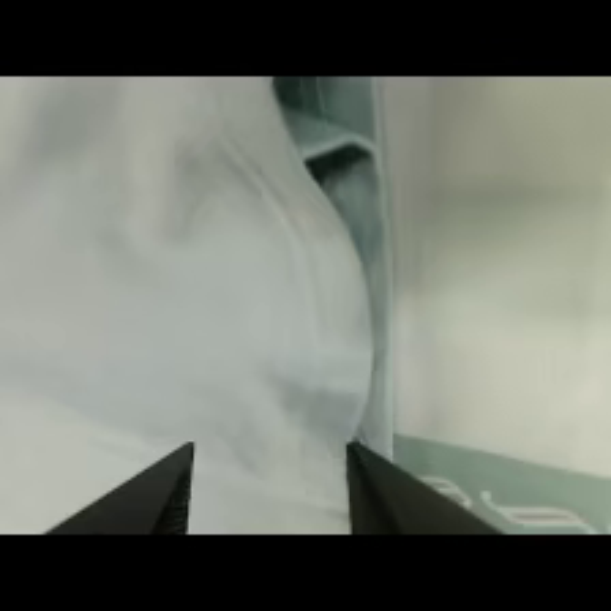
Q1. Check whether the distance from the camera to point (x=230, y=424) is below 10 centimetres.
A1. No

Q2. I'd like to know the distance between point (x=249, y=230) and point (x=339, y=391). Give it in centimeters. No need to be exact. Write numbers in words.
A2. Seven centimetres

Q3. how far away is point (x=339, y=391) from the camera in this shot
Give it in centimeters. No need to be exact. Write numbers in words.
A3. Twenty-two centimetres

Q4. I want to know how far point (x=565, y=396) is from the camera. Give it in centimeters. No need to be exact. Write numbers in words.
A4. Eighteen centimetres

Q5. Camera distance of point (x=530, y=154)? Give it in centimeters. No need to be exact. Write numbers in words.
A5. Sixteen centimetres

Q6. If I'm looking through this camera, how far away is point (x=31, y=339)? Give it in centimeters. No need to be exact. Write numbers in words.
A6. Thirty centimetres

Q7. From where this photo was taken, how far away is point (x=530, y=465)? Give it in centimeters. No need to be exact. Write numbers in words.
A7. Twenty centimetres

